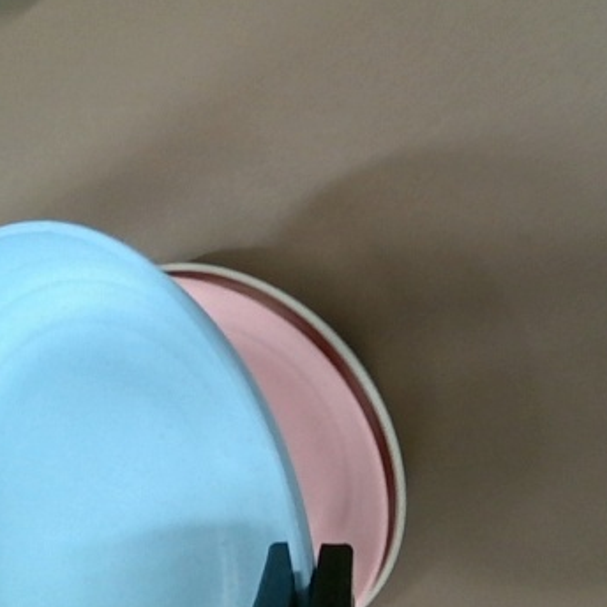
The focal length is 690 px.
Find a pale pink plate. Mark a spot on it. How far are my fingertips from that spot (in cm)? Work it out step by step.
Where the fingertips would meet: pixel (310, 581), depth ≈ 16.4 cm
Pale pink plate: pixel (322, 396), depth ≈ 28.7 cm
Forward = object depth - fingertip depth = 28.7 - 16.4 = 12.3 cm
Right of the fingertips ≈ -0.3 cm
Down from the fingertips ≈ -3.3 cm
Total distance = √(forward² + right² + down²) = √(12.3² + (-0.3)² + (-3.3)²) = 12.7 cm
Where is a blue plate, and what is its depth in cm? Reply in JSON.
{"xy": [66, 475], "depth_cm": 21.0}
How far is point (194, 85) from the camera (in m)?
0.30
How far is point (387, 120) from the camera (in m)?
0.28
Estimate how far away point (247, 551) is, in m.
0.18
